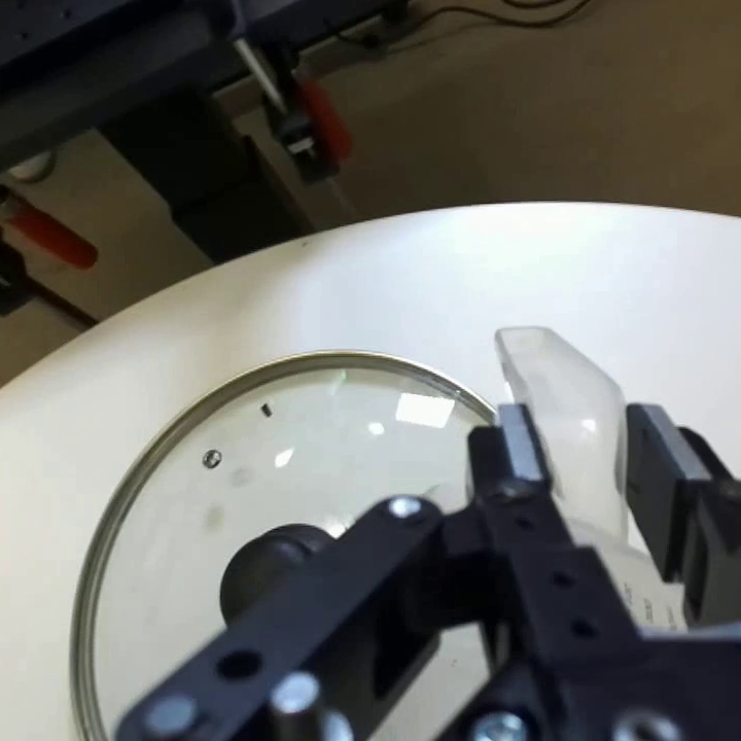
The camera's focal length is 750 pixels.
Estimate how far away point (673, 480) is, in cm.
13.5
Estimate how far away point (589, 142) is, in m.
1.443
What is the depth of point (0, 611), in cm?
40.4
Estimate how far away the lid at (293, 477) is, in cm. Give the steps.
Physical size ≈ 22.6 cm
Edge pixels: (73, 622), (445, 378)
Size in pixels = √((445 - 73)² + (622 - 378)²) = 445 px
Distance from the camera = focal length · physical size / size in pixels = 750 · 22.6 / 445 = 38.1 cm
